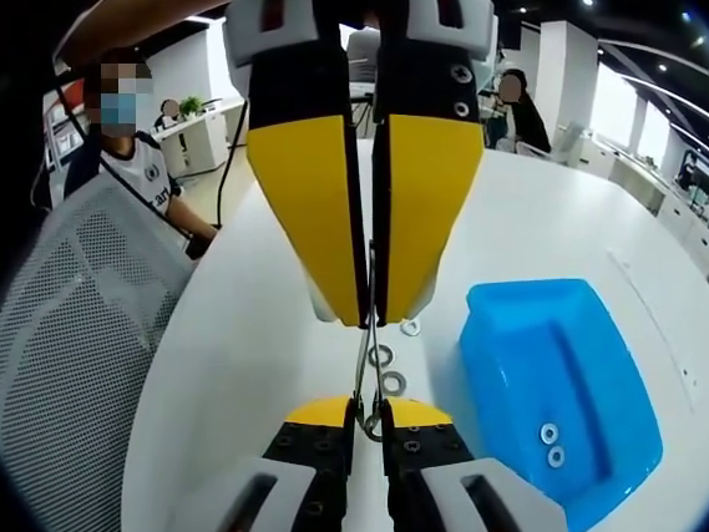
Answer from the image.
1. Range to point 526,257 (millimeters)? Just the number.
259
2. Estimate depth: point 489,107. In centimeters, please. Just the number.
164.5
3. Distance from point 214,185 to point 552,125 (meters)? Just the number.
4.475
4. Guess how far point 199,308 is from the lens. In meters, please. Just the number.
0.218
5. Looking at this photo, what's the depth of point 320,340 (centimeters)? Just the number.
19.2
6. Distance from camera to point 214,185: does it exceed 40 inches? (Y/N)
Y
